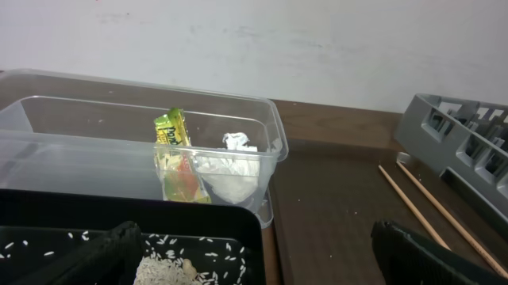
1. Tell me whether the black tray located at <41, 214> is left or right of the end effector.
Hmm, left.
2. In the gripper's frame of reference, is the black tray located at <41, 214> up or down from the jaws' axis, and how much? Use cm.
Go 9.8 centimetres down.
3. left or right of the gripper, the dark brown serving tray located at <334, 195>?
Right!
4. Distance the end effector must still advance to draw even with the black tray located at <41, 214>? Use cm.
Roughly 11.8 centimetres ahead of the tips.
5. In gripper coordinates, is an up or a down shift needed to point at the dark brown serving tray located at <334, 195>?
Move the gripper down.
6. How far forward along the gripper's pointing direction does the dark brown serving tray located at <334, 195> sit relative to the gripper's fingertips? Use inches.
8.8 inches in the pointing direction.
